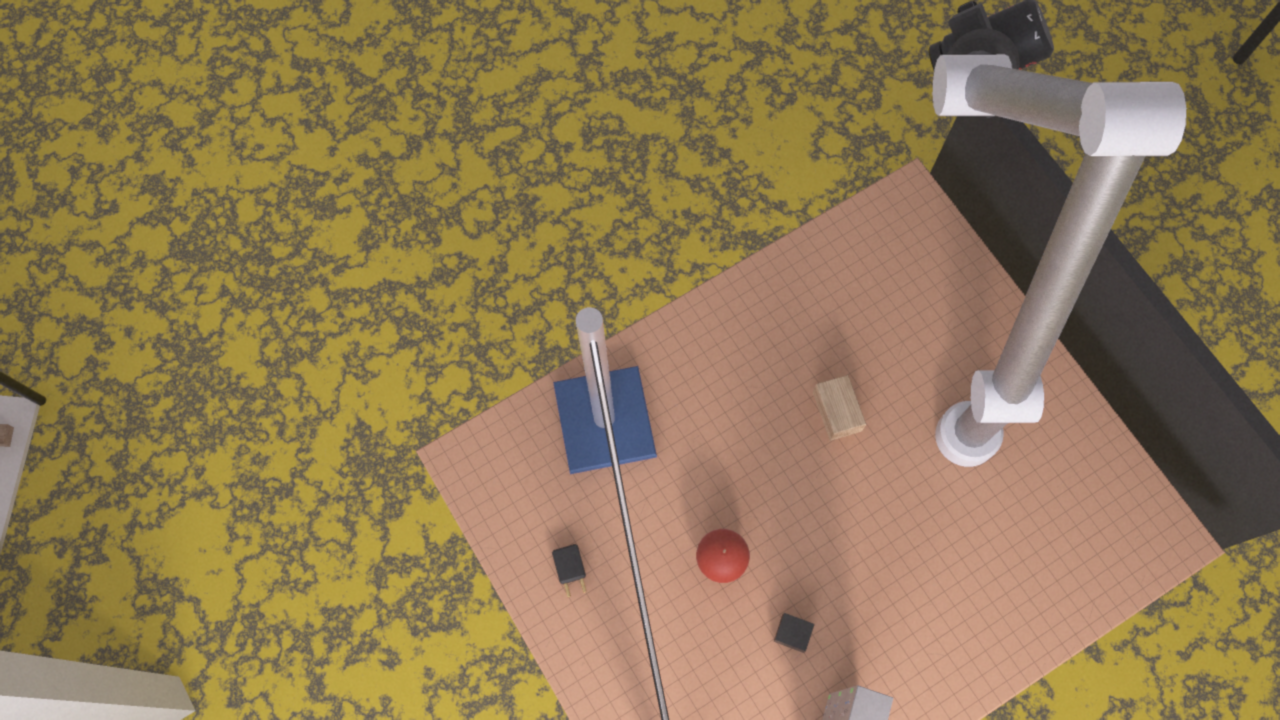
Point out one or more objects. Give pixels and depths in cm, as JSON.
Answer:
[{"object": "charger", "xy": [569, 566], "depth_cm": 136.2}]

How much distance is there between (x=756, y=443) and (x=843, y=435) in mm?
105

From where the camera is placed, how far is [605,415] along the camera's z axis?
114.7 centimetres

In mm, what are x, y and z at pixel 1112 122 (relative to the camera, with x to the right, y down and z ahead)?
(362, -182, 896)

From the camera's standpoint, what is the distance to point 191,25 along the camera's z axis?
8.721 feet

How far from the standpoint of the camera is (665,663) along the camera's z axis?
1.340 m

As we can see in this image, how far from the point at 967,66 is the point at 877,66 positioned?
1.566m

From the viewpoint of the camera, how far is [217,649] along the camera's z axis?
87.54 inches

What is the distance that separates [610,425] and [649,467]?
24.3cm

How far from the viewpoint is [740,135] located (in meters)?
2.553

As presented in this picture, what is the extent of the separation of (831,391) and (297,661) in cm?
130.8

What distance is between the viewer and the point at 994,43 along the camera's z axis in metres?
1.168

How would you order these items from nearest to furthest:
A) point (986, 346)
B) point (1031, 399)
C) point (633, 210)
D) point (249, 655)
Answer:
point (1031, 399) < point (986, 346) < point (249, 655) < point (633, 210)

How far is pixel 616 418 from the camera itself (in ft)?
4.645

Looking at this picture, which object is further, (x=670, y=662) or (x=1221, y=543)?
(x=1221, y=543)

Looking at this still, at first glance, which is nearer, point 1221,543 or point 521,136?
point 1221,543

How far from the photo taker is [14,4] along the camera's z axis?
2.682m

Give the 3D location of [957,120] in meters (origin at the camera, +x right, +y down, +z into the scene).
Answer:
(0.412, -0.311, 1.521)
